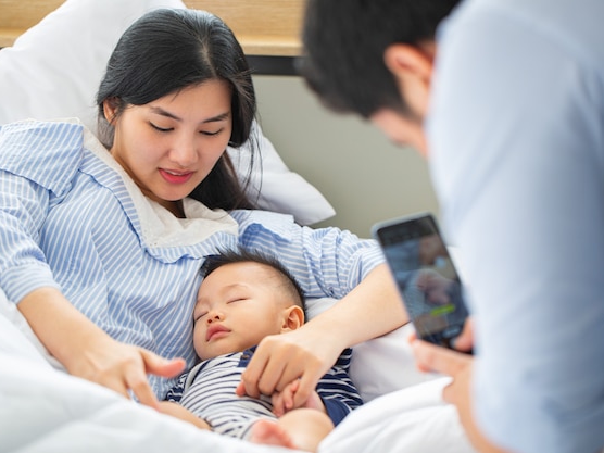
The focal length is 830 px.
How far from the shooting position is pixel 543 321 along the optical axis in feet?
1.81

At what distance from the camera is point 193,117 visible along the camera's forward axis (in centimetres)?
138

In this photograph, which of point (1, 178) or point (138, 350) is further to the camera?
point (1, 178)

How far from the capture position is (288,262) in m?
1.53

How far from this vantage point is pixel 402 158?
1.90m

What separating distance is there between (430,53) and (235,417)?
2.08ft

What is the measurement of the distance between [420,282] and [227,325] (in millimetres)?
515

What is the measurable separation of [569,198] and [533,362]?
114 mm

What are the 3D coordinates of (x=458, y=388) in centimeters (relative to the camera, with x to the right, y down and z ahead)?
(15, 15, 78)

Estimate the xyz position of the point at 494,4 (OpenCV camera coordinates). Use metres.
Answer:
(0.13, -0.15, 0.57)

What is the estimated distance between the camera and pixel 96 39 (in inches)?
69.4

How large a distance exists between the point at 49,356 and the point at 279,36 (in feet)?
3.99

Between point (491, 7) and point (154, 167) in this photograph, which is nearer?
point (491, 7)

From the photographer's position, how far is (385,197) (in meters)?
1.94

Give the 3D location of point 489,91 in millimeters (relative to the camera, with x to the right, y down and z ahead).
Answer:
(124, -89, 551)

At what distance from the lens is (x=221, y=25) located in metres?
1.47

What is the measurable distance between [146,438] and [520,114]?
51cm

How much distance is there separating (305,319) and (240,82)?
428 mm

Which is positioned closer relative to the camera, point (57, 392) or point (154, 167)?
point (57, 392)

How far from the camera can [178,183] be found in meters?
1.46

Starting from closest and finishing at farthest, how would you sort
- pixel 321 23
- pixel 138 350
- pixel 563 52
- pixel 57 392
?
pixel 563 52
pixel 321 23
pixel 57 392
pixel 138 350

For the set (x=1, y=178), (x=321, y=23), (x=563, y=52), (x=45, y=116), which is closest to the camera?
(x=563, y=52)

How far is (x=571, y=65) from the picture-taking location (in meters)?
0.55
